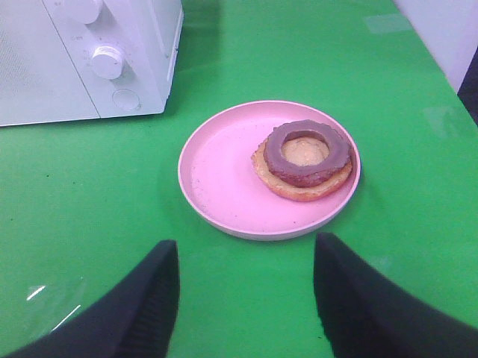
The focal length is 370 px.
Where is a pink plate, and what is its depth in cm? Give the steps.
Position in the image: (221, 186)
Endpoints: (178, 170), (359, 170)
Size in the image = 359 - 178 = 181 px
Physical size: about 21.1 cm
Depth = focal length * physical size / size in the image = 370 * 21.1 / 181 = 43.1 cm
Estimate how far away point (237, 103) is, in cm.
55.8
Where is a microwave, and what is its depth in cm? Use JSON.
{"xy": [80, 59], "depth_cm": 45.3}
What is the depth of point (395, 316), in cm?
7.3
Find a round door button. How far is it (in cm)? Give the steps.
Position in the image: (107, 59)
Endpoints: (107, 46), (107, 78)
Size in the image = 78 - 46 = 32 px
Physical size: about 3.7 cm
Depth = focal length * physical size / size in the image = 370 * 3.7 / 32 = 42.8 cm
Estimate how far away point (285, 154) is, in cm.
44.1
